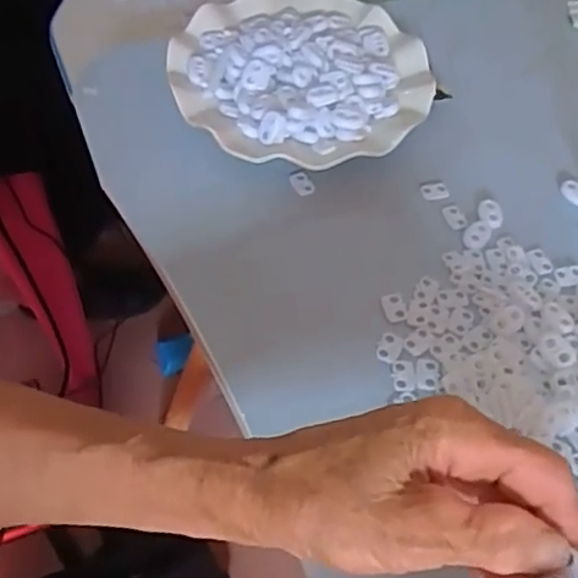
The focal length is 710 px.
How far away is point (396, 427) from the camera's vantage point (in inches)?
9.87

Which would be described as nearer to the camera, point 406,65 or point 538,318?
point 538,318

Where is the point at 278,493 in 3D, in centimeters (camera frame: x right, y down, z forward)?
(-0.3, 7.0, 25.0)

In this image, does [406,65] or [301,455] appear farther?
[406,65]

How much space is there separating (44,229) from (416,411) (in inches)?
32.01

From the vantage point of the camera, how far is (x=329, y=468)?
24.7 centimetres

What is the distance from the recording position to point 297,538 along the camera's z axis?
24.5 centimetres

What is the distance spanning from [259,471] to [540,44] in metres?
0.457

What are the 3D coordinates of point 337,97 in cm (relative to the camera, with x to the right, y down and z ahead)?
(3.4, -13.1, 47.7)

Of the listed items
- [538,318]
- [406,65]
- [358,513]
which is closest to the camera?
[358,513]

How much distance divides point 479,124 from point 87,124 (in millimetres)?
277

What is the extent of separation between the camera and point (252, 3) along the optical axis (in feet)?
1.775

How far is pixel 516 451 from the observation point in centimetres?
24.7

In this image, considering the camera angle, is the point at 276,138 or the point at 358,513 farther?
the point at 276,138

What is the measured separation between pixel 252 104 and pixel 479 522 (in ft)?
1.064

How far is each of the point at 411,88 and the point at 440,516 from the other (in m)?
0.347

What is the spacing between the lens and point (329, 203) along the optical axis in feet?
1.518

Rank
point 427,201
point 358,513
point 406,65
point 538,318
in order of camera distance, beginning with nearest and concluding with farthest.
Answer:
1. point 358,513
2. point 538,318
3. point 427,201
4. point 406,65

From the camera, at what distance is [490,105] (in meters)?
0.507

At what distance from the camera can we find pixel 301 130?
0.467m

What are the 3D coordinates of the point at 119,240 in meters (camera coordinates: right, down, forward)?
(-0.309, -0.092, 1.325)

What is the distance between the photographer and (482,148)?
0.484 metres

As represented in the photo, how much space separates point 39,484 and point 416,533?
15.6cm
